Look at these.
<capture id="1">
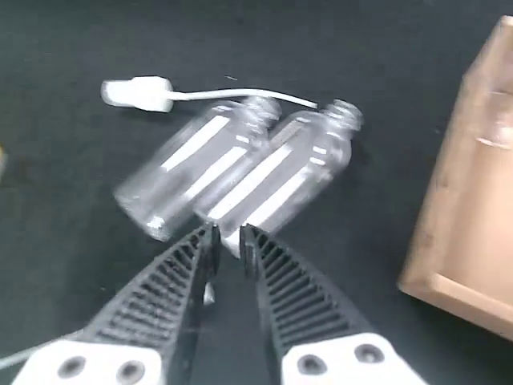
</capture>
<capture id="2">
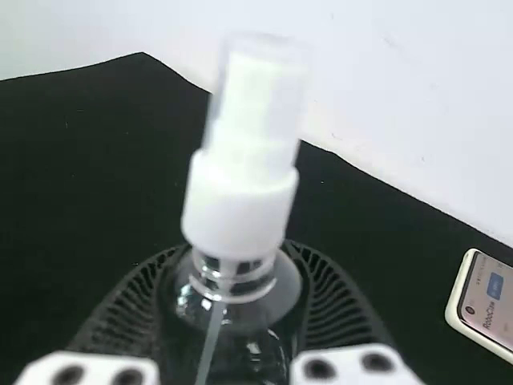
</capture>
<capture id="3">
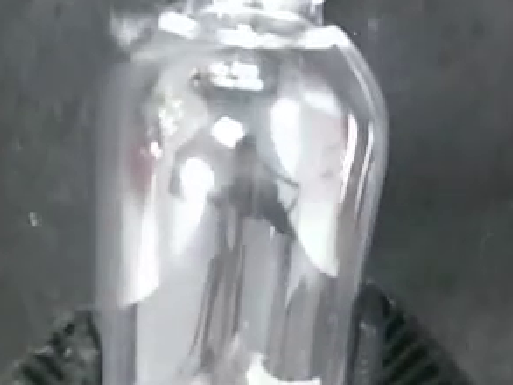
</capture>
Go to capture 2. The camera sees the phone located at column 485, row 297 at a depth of 21.6 centimetres.
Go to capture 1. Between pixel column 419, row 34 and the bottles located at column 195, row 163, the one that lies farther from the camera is pixel column 419, row 34.
